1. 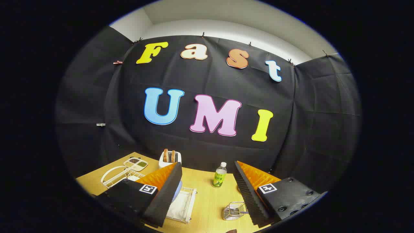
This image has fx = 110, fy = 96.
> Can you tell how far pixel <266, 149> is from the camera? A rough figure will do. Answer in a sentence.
I'd say 0.80 metres.
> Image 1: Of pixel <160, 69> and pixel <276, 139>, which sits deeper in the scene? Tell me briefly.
pixel <276, 139>
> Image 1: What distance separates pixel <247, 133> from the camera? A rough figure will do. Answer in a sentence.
Pixel <247, 133> sits about 0.77 metres away.
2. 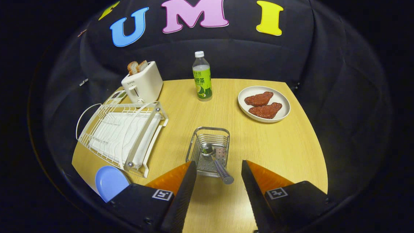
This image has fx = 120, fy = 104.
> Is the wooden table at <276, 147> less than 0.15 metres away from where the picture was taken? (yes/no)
No.
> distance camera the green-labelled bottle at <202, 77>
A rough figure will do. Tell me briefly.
Close to 0.36 metres.
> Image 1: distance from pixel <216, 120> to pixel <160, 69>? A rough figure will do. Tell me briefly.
About 0.65 metres, straight-line.
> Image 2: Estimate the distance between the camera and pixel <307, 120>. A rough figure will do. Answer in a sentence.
The depth is 0.32 metres.
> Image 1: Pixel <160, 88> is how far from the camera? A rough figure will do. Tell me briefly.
0.70 metres.
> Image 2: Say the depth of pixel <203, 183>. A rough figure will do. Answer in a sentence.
It's roughly 0.24 metres from the lens.
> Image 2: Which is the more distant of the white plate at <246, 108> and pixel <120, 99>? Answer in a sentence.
I think pixel <120, 99>.
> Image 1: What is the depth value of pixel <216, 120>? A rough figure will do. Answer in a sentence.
Pixel <216, 120> sits about 0.74 metres away.
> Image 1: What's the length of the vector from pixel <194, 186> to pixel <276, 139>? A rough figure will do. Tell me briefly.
Around 0.79 metres, point to point.
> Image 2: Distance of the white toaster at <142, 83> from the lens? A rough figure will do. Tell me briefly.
0.39 metres, roughly.
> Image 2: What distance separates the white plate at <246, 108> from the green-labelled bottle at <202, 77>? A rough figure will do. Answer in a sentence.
They're about 0.19 metres apart.
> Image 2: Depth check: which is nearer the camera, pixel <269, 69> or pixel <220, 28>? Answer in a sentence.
It looks like pixel <220, 28> is nearer.
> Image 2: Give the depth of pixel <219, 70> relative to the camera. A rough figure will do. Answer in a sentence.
Its depth is about 0.62 metres.
